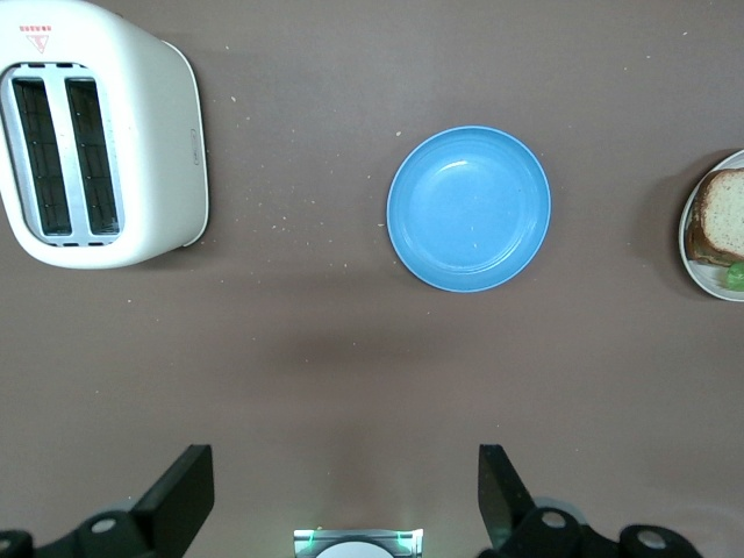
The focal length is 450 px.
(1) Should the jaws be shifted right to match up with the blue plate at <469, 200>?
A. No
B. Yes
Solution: B. Yes
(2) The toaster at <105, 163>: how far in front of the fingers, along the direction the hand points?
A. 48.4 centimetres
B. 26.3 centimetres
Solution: B. 26.3 centimetres
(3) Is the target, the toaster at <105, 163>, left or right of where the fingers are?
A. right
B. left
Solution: B. left
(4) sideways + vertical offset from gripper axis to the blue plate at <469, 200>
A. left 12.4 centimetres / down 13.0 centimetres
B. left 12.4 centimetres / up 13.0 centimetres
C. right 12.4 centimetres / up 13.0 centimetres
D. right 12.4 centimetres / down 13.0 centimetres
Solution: C. right 12.4 centimetres / up 13.0 centimetres
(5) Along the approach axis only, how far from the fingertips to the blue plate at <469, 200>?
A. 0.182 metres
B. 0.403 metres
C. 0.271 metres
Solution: B. 0.403 metres
